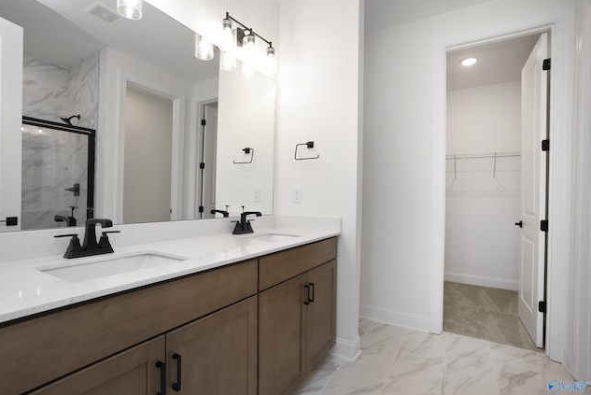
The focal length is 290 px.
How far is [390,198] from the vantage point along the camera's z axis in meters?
2.61

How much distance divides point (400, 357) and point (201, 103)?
2.12 metres

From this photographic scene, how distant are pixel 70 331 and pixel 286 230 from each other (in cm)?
150

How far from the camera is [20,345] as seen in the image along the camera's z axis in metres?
0.59

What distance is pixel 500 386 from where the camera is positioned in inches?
66.9

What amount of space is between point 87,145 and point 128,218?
0.36 metres

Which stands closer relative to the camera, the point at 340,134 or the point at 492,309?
the point at 340,134

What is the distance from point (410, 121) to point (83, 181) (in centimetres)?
235

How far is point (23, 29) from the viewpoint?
1.05 metres

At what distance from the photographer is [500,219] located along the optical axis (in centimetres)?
358

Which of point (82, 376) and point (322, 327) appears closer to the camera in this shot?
point (82, 376)

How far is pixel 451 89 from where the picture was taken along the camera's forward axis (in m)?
3.87

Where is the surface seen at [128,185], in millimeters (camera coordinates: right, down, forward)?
(-793, -58, 1391)

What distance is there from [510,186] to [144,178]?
12.9 feet

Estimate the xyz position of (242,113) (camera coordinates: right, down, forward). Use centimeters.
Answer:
(-38, -60, 209)

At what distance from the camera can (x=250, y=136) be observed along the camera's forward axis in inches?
84.6

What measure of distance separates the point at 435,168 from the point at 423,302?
1111mm

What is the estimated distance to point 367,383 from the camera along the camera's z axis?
1.72 metres

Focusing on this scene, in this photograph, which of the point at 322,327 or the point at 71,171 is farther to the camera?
the point at 322,327

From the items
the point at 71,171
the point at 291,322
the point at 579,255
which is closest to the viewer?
the point at 71,171

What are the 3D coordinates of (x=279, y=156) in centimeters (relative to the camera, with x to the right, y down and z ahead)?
(-12, -32, 230)

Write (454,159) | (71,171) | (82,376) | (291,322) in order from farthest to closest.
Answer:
(454,159) > (291,322) > (71,171) > (82,376)

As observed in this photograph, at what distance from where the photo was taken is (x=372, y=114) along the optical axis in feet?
8.86
